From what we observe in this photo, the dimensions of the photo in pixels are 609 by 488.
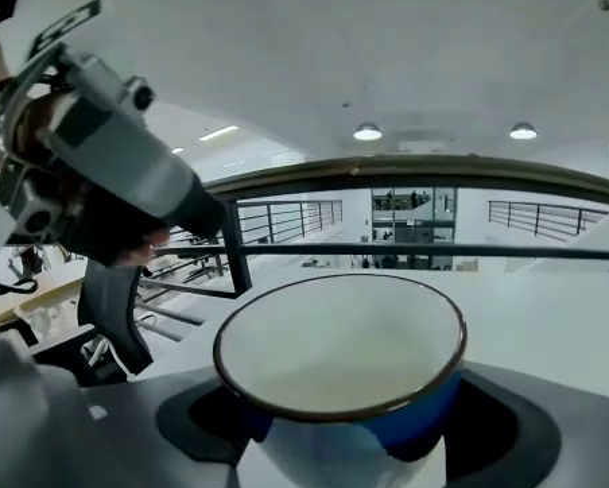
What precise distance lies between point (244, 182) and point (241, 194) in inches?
1.53

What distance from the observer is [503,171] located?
332mm

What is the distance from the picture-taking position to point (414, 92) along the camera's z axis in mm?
3070

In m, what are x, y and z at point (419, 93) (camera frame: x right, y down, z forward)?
(2.040, -2.997, 3.079)

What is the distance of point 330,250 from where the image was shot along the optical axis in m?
0.572

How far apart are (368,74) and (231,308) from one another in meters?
4.054

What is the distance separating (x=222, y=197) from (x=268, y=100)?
3.332 metres

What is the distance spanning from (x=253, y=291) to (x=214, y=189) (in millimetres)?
462

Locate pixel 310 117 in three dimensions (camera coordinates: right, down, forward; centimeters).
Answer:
(3.5, -261.3, 396.9)

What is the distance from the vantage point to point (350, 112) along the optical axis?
12.805ft

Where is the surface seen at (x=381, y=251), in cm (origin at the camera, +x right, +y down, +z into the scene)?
(20.6, 1.8, 51.7)

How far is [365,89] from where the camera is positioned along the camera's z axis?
3207 millimetres

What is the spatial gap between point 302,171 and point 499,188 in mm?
511

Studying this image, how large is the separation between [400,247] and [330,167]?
0.904 ft

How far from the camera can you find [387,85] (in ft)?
9.961

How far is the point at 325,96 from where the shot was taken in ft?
11.318

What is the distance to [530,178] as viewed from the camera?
302 millimetres

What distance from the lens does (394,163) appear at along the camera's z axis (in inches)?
17.54
